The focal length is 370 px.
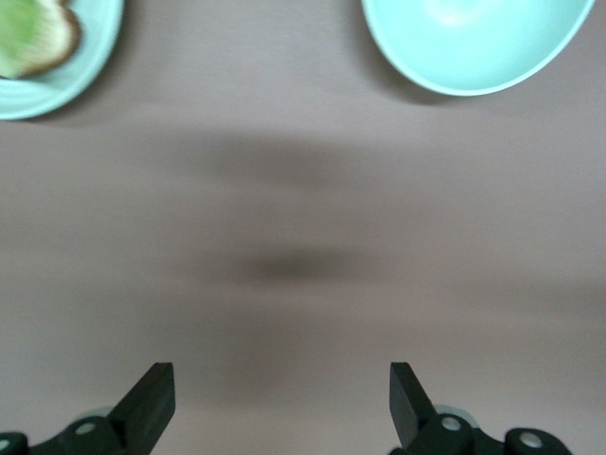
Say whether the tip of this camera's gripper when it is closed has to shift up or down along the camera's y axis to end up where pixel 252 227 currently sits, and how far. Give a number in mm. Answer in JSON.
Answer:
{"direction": "up", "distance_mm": 66}

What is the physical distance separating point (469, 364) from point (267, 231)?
0.795 ft

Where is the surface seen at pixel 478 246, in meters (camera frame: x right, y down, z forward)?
(0.152, 0.014, 0.322)

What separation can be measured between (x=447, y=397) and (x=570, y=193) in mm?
229

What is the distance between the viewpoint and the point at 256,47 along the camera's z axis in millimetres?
266

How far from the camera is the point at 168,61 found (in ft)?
0.878

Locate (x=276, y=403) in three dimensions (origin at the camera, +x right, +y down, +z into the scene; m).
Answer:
(-0.030, 0.177, 0.376)

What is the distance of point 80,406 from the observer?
1.223ft

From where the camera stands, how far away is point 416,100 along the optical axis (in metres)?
0.281

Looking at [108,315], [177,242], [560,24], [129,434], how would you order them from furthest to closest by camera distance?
[108,315]
[177,242]
[560,24]
[129,434]

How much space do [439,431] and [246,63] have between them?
259 mm

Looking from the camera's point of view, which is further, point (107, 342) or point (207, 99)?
point (107, 342)

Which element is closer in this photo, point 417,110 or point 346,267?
point 417,110

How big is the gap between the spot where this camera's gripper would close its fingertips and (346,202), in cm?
17.2

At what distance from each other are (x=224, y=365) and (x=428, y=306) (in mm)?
204

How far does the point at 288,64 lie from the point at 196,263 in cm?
18.0

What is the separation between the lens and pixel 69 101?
0.275 m

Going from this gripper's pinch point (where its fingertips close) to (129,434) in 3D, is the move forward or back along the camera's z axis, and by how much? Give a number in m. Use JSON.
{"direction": "back", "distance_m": 0.051}

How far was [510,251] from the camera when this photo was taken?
0.324 m

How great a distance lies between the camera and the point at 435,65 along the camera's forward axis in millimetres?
249

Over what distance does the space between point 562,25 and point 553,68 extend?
64mm

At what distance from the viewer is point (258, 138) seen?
288 mm

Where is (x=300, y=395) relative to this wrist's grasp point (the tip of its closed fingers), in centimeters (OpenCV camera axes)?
(0.5, 10.5, 20.9)

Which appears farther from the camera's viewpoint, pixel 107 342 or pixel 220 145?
pixel 107 342

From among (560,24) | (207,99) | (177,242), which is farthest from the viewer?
(177,242)

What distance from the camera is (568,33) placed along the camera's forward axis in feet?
0.701

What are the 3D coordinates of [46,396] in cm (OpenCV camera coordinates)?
(-26.2, 16.7, 36.8)
